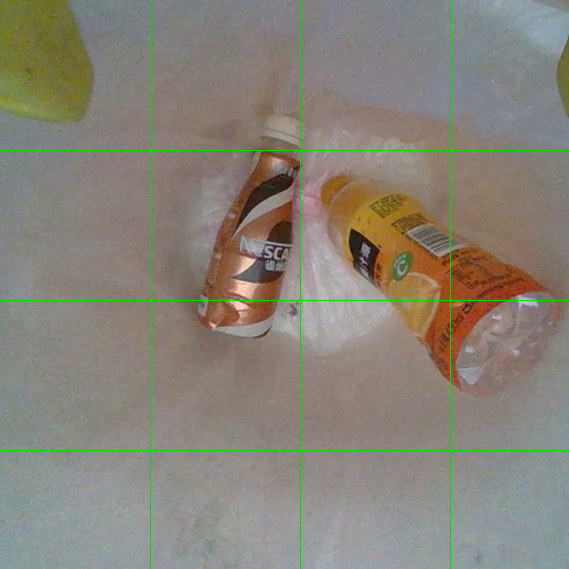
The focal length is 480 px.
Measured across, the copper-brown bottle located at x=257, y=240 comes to 2.0 inches.
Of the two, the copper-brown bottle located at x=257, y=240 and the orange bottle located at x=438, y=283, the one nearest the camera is the orange bottle.
